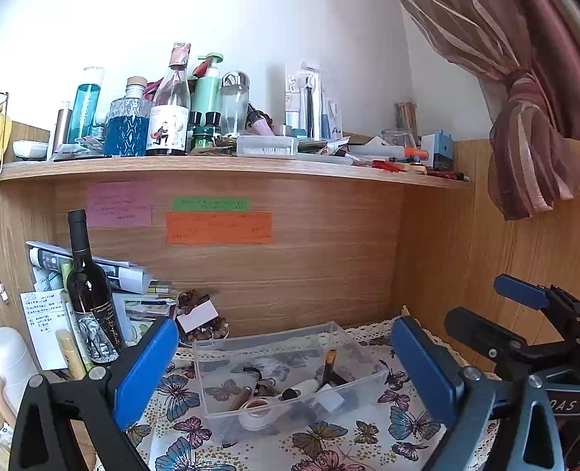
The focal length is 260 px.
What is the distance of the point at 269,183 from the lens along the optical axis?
491 mm

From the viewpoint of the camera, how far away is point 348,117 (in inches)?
20.84

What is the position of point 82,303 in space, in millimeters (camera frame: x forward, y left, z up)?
(250, 275, -87)

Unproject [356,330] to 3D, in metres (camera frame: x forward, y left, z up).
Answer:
(0.521, -0.146, -0.206)

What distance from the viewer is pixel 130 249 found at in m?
0.435

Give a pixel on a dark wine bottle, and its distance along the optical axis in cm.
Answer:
(90,293), 26.0 cm

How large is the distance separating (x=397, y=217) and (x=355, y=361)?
14.15 inches

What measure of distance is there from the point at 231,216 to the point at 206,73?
270mm

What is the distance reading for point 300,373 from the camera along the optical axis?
1.325 ft

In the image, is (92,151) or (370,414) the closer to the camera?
(92,151)

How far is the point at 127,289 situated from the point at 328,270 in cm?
40.6

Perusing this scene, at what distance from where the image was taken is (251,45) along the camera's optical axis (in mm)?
440

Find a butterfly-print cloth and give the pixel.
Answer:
(285,469)

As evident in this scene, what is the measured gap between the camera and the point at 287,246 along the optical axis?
1.728 feet

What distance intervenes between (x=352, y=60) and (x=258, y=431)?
0.741m

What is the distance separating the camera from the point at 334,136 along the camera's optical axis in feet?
1.555

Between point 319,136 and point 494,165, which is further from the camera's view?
point 319,136

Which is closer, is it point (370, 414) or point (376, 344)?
point (370, 414)

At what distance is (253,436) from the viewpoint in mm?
256
